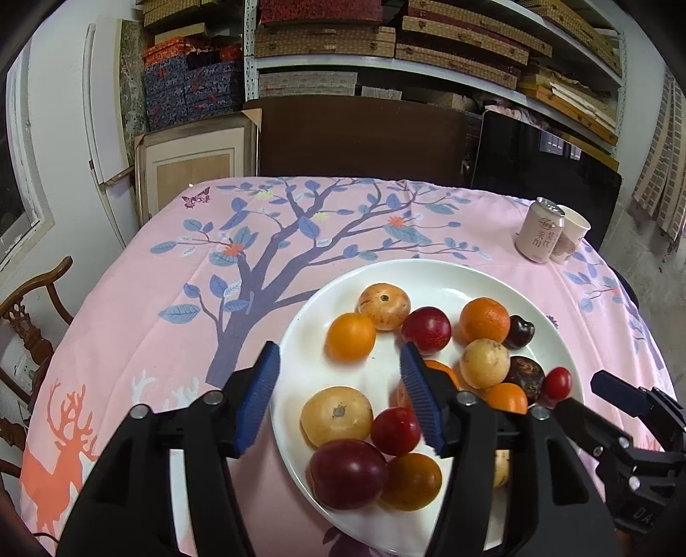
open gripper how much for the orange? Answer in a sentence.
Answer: The span of the orange from edge to edge is 0.037 metres.
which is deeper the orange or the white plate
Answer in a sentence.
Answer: Given the orange and the white plate, the farther one from the lens is the white plate.
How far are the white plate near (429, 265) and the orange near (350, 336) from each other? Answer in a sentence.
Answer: Measured in 3D, the distance from the white plate to the orange is 0.120 metres.
